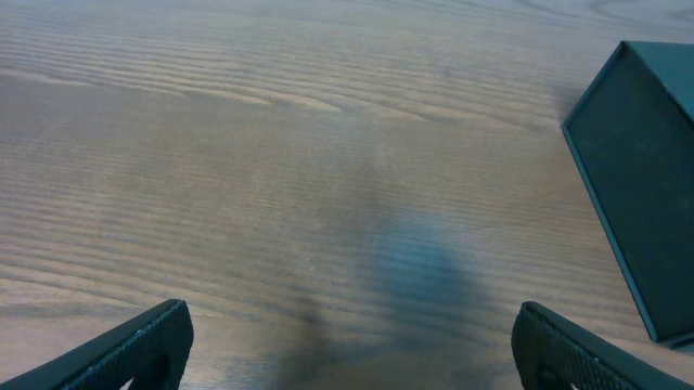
Tell me how much more distant the point at (665, 31) is than the point at (217, 41). [centimetres] Answer in a sentence.
It's 5.7cm deeper.

depth of the point at (479, 259)
[centimetres] Answer in a sentence.
It's roughly 22.7cm from the lens.

depth from camera for the point at (464, 295)
[centimetres] Tell me briefly.
About 21.2cm from the camera.

Estimate the depth separation of the point at (383, 76) relative to the point at (131, 199). [centimetres] Tell me briefly.
9.6cm, approximately.

If I'm looking through this camera, how far away is the point at (196, 24), in centimetres? Tell me briefly.
Depth: 37.3cm.

The point at (479, 259) to the point at (665, 31), how far, in centimetres? Answer in a sentence.
That's roughly 41.7cm.

From the point at (196, 24), how far is the point at (217, 41), in centimetres? Answer in a sentence.
It comes to 4.3cm.

